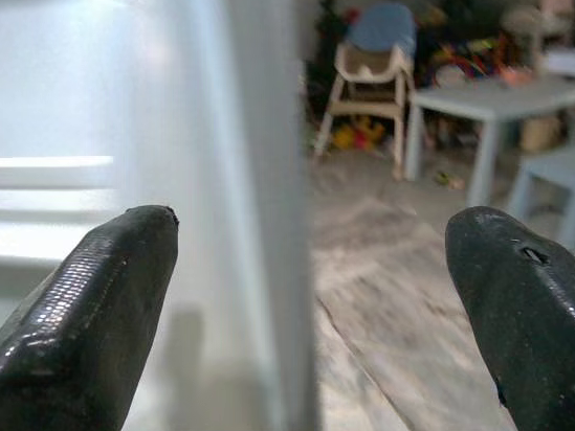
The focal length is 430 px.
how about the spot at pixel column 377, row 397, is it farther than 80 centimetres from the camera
Yes

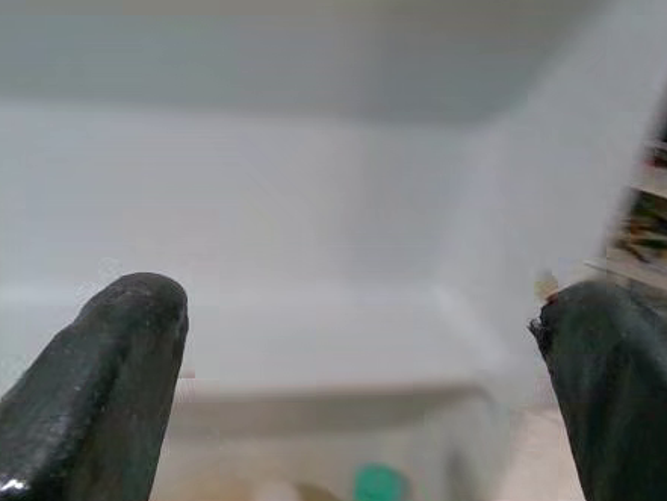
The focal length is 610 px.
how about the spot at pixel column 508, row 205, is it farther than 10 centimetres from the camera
Yes

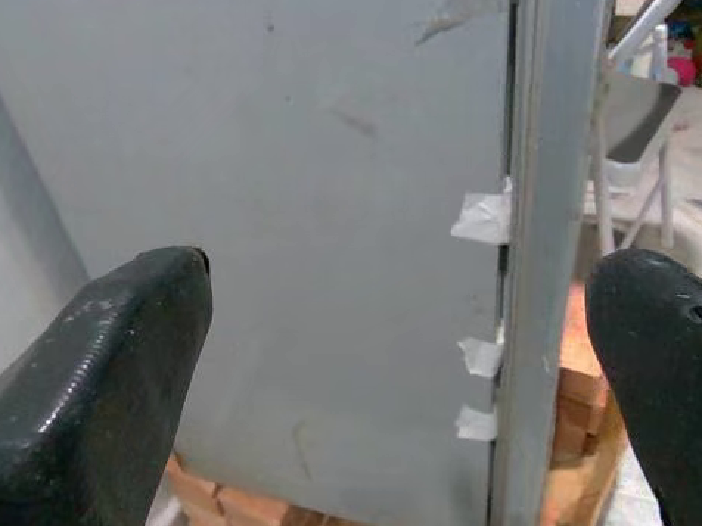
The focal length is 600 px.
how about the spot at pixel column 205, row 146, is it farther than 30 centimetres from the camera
Yes

